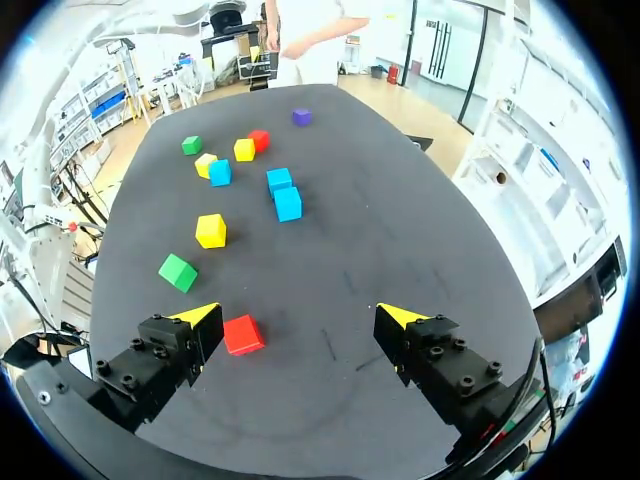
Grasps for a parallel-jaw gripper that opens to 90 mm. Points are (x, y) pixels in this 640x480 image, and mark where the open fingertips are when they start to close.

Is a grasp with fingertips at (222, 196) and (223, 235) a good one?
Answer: No

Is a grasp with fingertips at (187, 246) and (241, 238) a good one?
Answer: Yes

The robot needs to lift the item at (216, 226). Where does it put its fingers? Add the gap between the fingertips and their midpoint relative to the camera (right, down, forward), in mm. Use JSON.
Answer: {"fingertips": [[196, 243], [231, 239]], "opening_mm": 48, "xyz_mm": [-116, 12, 248]}

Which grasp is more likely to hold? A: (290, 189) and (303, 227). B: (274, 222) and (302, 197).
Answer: B

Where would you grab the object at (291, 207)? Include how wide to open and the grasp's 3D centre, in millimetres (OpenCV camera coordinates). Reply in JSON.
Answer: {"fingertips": [[269, 211], [307, 206]], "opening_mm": 52, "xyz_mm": [-24, -31, 279]}

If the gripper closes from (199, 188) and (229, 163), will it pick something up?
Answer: Yes

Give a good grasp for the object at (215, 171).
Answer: [[204, 189], [233, 164]]

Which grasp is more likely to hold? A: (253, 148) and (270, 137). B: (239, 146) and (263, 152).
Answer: B

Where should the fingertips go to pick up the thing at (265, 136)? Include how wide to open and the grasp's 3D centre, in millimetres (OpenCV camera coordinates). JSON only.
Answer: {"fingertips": [[227, 154], [265, 152]], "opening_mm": 73, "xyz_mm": [-110, -145, 356]}

